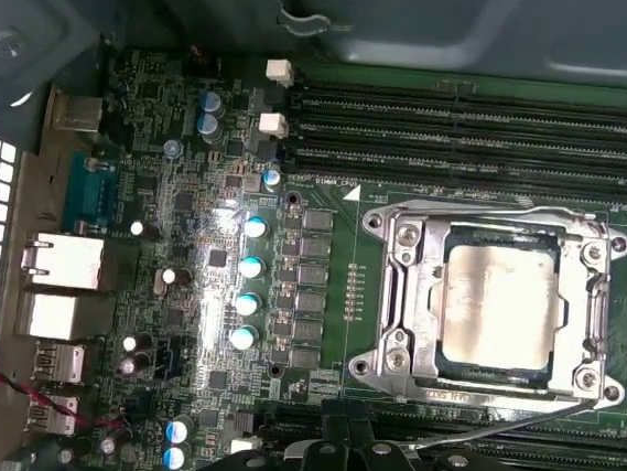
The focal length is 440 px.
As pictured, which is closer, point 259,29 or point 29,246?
point 29,246

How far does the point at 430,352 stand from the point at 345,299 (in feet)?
0.121

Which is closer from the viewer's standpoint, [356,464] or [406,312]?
[356,464]

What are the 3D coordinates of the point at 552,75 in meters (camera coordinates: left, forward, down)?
(-0.095, 0.173, -0.064)

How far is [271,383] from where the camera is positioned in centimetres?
16.6

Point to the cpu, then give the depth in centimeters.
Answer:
[500, 303], 15.8 centimeters

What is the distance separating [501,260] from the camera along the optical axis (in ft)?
0.525

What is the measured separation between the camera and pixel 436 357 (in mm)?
159

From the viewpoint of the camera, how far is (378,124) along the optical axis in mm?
173

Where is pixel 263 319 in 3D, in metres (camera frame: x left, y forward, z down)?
(0.019, 0.168, 0.033)

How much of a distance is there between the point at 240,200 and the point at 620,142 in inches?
5.93

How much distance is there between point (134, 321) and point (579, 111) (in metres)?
0.194

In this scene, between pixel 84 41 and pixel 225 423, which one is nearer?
pixel 84 41

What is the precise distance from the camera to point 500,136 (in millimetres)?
171

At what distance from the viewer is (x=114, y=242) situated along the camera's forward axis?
6.12 inches

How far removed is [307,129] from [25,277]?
4.41 inches

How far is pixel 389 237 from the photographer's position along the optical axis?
0.165 m

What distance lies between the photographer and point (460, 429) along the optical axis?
0.158 m
